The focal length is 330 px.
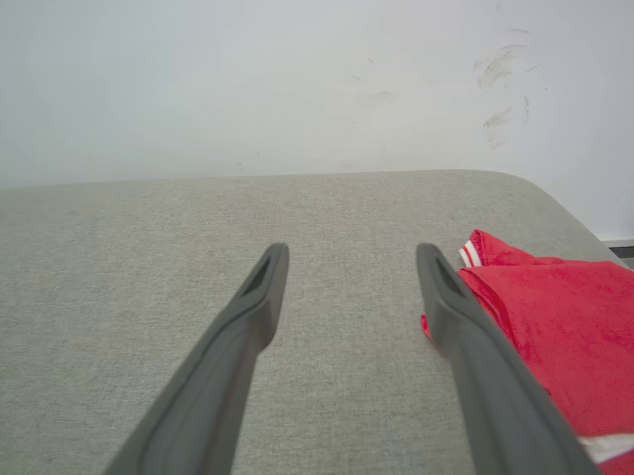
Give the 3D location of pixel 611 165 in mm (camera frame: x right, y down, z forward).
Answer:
(603, -149, 590)

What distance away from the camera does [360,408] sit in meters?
0.19

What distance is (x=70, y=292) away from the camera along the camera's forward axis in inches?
11.01

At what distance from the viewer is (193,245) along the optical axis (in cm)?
32.0

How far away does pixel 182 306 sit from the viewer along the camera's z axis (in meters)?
0.26

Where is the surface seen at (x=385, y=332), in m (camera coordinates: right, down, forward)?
(0.050, 0.069, 0.230)

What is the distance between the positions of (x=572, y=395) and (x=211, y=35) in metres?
0.59

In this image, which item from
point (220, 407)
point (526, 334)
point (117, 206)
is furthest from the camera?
point (117, 206)

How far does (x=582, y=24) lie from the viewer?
1.486ft

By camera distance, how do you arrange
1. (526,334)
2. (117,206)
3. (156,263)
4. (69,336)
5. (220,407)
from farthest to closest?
1. (117,206)
2. (156,263)
3. (69,336)
4. (526,334)
5. (220,407)

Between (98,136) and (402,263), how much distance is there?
0.58m

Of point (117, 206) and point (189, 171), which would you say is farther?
point (189, 171)

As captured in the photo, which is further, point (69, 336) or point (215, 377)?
point (69, 336)

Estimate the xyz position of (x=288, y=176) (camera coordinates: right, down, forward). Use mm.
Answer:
(-38, -85, 450)

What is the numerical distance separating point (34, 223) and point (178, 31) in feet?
1.09

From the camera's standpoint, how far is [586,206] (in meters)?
0.65

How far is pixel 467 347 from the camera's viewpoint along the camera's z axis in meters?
0.07

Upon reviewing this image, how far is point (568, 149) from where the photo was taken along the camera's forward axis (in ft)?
1.88

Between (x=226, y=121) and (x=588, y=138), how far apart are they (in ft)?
2.22

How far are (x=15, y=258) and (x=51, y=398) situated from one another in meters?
0.18

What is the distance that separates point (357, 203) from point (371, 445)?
0.808 ft

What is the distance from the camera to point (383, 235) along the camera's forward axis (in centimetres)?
31.6

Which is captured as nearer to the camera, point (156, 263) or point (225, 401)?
point (225, 401)
